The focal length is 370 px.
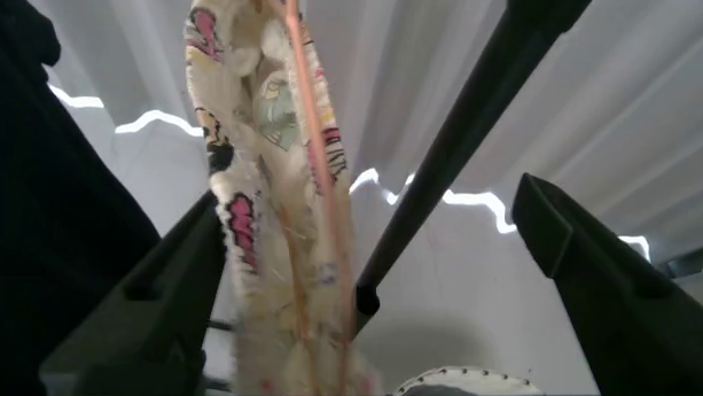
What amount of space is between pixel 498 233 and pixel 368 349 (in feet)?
2.119

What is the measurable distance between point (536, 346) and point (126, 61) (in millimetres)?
1565

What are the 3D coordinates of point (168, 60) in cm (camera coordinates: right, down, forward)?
(-55.2, -41.5, 110.1)

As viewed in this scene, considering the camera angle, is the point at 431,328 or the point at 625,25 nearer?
the point at 625,25

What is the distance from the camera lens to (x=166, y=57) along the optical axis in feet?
3.588

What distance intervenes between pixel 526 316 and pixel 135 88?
150.2 centimetres

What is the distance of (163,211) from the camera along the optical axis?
1180mm

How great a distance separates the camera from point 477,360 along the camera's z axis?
3.637 ft

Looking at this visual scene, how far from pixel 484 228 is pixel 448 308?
1.139ft

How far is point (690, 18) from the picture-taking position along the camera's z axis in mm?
742

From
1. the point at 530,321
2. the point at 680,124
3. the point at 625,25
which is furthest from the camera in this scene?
the point at 530,321

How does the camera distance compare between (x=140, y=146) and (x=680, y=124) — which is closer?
(x=680, y=124)

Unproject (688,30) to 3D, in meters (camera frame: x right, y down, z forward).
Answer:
(0.709, -0.352, 0.763)

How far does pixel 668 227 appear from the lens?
4.302 feet

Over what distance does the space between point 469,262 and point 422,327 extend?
0.305 m

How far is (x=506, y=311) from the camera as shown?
1.208 metres

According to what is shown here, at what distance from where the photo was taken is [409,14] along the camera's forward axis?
835 millimetres

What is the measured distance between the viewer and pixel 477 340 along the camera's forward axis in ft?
3.757

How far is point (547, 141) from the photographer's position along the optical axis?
42.55 inches

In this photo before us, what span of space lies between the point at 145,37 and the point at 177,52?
96 mm

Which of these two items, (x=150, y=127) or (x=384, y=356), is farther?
(x=150, y=127)

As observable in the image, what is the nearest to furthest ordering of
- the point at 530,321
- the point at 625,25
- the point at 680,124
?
the point at 625,25 → the point at 680,124 → the point at 530,321

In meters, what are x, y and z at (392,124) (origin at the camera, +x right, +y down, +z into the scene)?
(0.128, -0.227, 1.142)
